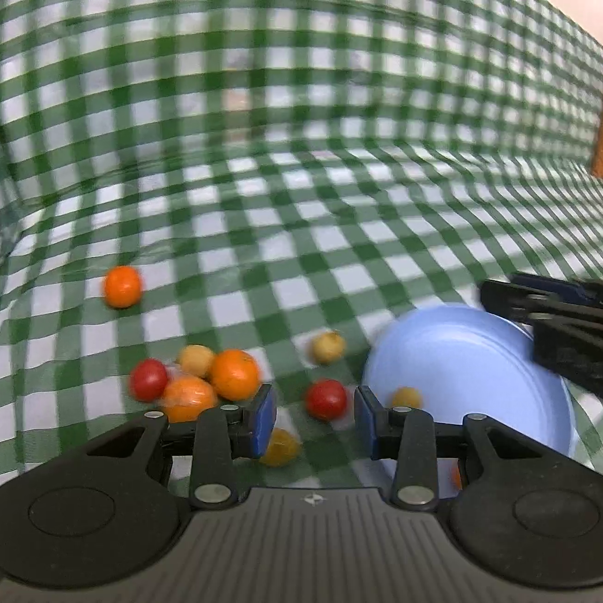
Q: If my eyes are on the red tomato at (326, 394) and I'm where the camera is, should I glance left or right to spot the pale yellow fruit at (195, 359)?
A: left
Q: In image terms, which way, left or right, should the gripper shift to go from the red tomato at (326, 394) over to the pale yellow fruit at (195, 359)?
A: left
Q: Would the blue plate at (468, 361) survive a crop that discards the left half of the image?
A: yes
